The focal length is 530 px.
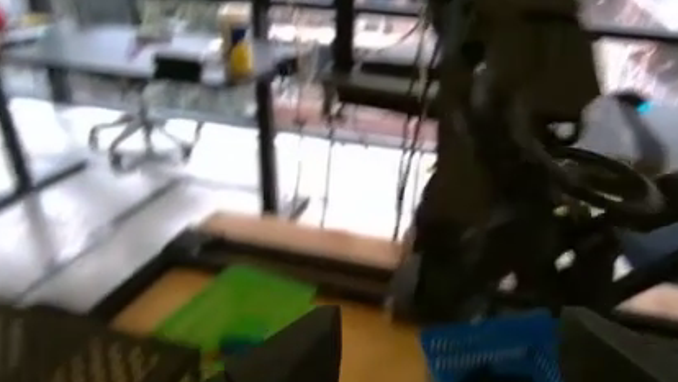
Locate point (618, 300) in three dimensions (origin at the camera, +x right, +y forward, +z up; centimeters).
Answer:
(30.7, 54.4, -12.0)

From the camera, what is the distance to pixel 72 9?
136.24 inches

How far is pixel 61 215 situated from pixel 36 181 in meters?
0.423

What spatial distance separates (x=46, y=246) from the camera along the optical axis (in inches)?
94.17

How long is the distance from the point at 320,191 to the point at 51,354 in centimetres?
248.5

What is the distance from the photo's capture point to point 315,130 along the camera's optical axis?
3.126 m

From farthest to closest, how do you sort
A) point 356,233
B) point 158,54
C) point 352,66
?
point 158,54
point 352,66
point 356,233

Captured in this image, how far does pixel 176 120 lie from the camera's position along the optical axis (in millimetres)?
3634

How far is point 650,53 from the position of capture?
2.812 metres

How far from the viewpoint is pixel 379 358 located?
0.581m

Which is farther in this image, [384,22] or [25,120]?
[25,120]

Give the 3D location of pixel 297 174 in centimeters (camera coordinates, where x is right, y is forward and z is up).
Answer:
(-21.9, 298.7, 8.6)

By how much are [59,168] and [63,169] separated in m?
0.030

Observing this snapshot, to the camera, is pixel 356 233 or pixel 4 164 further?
pixel 4 164

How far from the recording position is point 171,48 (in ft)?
7.117

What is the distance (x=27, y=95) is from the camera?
377.5cm

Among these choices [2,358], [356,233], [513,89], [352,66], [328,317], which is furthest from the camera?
[352,66]

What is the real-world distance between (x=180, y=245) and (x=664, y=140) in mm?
941

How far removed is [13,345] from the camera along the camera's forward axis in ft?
1.238

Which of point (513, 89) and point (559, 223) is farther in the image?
point (559, 223)

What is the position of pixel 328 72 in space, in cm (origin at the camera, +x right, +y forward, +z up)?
(-1.8, 118.8, 25.4)

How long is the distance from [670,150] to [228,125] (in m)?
2.974

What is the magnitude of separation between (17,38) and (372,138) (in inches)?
68.73
